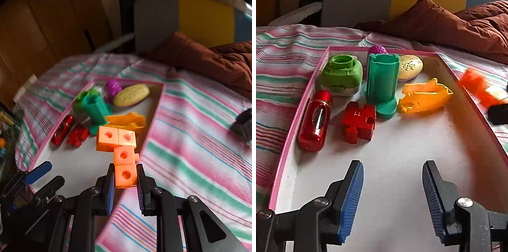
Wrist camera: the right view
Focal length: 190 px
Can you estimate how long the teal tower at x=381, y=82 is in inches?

3

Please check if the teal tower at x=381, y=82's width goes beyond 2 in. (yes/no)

No

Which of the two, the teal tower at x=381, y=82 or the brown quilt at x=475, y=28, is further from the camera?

brown quilt

